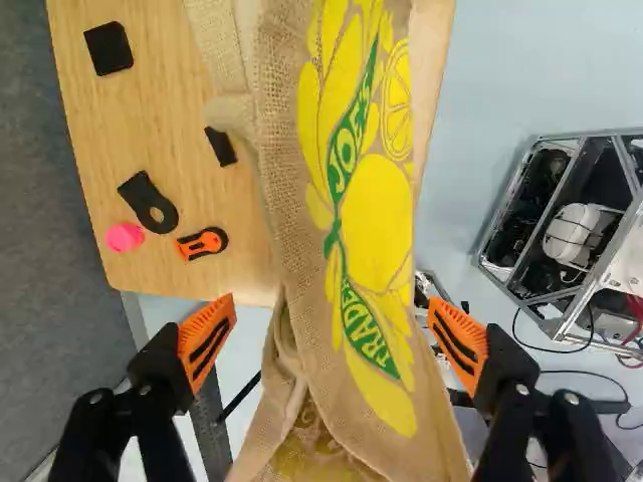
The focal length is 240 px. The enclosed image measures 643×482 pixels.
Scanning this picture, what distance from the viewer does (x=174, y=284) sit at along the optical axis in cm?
48.3

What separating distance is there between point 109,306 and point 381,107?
700 millimetres

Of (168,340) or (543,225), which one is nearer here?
(168,340)

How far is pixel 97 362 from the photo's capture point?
0.531 m

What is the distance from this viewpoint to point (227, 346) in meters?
1.504

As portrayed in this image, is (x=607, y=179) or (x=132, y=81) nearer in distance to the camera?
(x=132, y=81)

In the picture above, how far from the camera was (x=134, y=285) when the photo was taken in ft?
1.630

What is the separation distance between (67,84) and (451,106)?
1.089 meters

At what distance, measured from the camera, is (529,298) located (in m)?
0.740

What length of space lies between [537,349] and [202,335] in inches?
68.18

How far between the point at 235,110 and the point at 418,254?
1142 mm

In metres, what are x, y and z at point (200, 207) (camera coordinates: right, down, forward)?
(-0.228, -0.075, 0.421)

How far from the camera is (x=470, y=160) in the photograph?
38.90 inches

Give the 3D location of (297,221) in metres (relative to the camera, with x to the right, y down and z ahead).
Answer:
(-0.018, -0.015, 0.131)

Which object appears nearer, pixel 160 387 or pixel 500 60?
pixel 160 387

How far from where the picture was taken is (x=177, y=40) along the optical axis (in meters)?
0.336

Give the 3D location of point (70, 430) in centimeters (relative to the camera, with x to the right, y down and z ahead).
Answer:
(-9.9, 6.9, 8.7)

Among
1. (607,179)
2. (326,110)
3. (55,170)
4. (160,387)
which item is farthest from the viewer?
(607,179)

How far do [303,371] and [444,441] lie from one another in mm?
135

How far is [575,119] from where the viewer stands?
0.907m

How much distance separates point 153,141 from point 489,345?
20.14 inches

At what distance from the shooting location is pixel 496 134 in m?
0.946

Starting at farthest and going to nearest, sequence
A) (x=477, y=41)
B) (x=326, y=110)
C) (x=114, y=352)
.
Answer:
(x=477, y=41)
(x=114, y=352)
(x=326, y=110)
